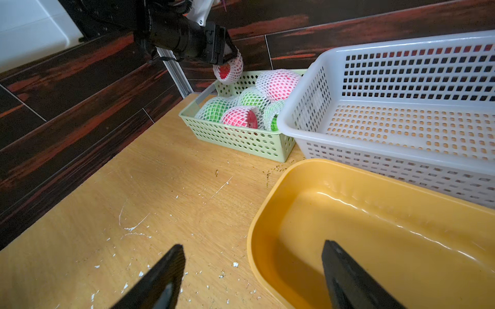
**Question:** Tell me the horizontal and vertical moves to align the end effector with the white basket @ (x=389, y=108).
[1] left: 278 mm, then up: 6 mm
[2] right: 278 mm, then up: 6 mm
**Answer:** [2]

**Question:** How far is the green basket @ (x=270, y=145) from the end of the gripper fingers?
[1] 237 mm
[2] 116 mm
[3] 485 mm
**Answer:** [1]

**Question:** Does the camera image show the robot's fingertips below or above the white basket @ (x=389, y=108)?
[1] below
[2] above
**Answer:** [1]

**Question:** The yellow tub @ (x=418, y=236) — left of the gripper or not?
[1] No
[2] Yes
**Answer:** [1]

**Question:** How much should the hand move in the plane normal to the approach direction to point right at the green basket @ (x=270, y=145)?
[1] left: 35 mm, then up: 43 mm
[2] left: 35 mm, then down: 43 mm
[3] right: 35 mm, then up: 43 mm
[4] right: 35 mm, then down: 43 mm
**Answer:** [4]

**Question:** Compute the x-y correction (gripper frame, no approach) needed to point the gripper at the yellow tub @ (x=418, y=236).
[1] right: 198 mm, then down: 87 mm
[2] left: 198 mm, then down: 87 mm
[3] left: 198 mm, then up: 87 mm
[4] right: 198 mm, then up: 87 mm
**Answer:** [1]

